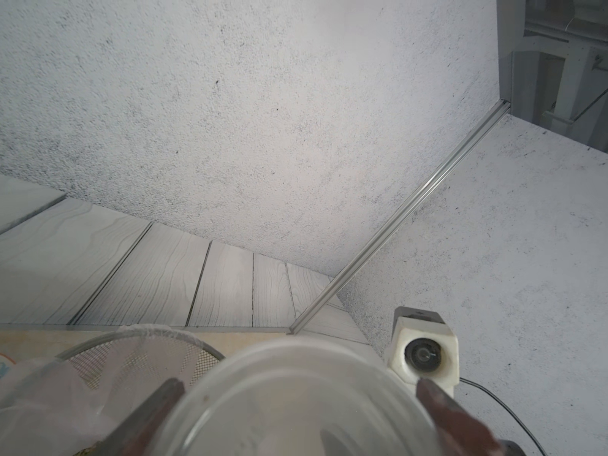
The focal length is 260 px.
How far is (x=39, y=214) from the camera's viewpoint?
0.350 m

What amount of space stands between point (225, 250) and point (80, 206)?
27.2 centimetres

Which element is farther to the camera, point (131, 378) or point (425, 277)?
point (425, 277)

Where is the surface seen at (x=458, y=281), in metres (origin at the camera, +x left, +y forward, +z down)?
(-0.417, 0.705, 0.137)

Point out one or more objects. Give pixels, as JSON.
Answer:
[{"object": "jar", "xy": [304, 395]}]

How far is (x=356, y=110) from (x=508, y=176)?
46.7 centimetres

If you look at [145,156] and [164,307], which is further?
[164,307]

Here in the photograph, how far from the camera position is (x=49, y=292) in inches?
16.04

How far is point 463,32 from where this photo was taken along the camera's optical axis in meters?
0.547

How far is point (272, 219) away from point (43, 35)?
16.69 inches

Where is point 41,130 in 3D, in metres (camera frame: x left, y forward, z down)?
(0.325, 0.306, -0.113)

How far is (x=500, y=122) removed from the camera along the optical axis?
743 millimetres

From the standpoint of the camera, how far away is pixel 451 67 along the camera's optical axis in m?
0.587

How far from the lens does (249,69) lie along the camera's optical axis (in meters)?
0.388

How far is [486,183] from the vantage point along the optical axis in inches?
28.63

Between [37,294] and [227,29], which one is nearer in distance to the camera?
[227,29]

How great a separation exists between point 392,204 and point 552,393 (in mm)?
527

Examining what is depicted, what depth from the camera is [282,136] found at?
1.582 ft
